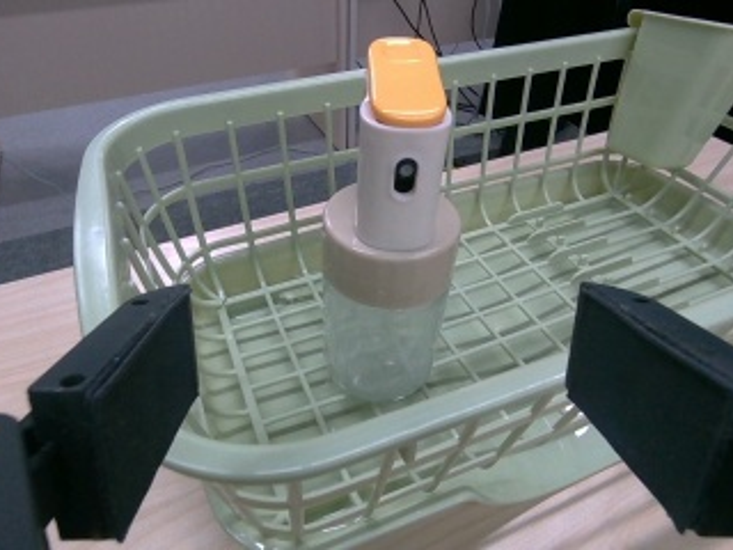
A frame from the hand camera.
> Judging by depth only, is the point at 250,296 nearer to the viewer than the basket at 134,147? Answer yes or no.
no
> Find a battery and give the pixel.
not visible
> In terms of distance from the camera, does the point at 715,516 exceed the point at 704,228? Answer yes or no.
no
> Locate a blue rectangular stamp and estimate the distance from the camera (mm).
not in view
